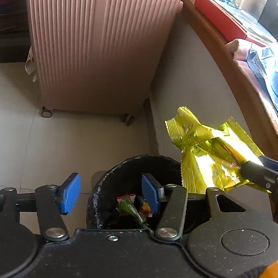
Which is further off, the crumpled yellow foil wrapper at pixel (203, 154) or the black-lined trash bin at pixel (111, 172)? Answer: The black-lined trash bin.
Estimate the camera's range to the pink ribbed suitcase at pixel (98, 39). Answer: 56.2 centimeters.
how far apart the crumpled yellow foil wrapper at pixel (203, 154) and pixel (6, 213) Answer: 17.7 centimeters.
